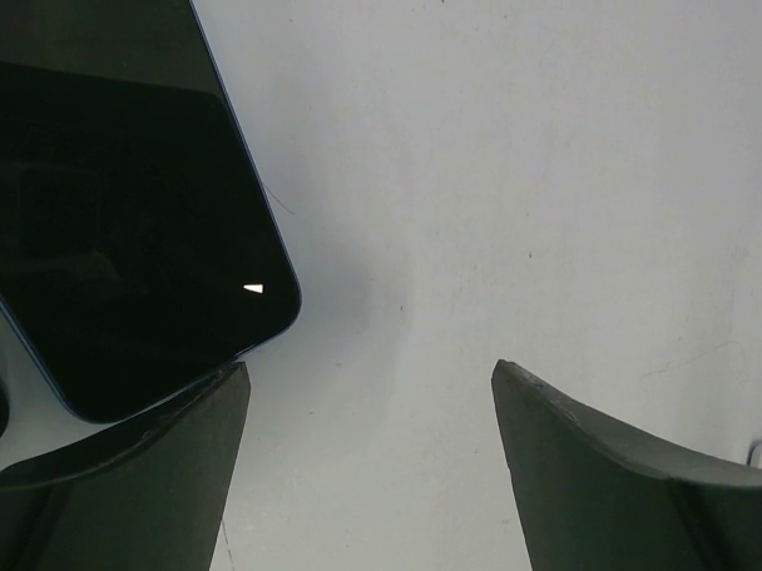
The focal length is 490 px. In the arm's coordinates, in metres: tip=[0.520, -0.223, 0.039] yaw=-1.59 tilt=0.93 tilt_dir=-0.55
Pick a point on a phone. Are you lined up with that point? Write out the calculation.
Phone: pixel (128, 259)
Going straight down, the gripper lands at: (322, 346)
Gap right in the picture: about -0.062 m
Gap up in the picture: about 0.033 m
Picture right, in the arm's axes = (cos(yaw), sin(yaw)) = (cos(-1.59), sin(-1.59)) = (-0.019, -1.000)
Picture up, in the arm's axes = (-sin(yaw), cos(yaw)) = (1.000, -0.019)
Move = gap right * picture right + gap up * picture up = -0.062 * (-0.019, -1.000) + 0.033 * (1.000, -0.019) = (0.034, 0.061) m
Target = tip + move = (0.520, -0.223) + (0.034, 0.061) = (0.554, -0.162) m
Length of the move = sqrt(0.034^2 + 0.061^2) = 0.070 m
Lined up (within 0.02 m)? 0.070 >= 0.02, so no
